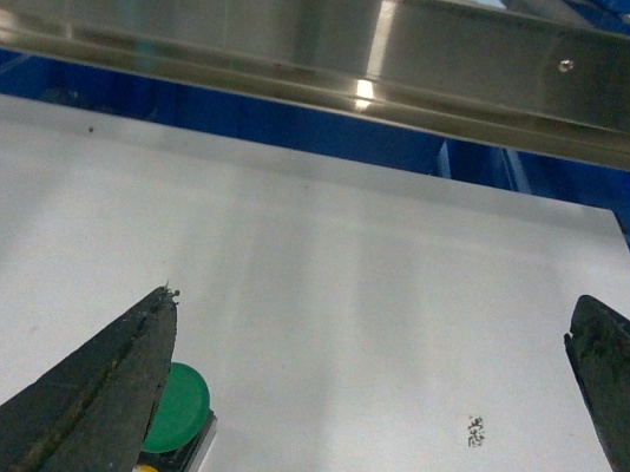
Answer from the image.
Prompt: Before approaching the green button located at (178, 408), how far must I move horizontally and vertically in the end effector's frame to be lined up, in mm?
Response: 74 left / 109 down

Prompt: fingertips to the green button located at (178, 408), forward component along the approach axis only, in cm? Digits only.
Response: 5.2

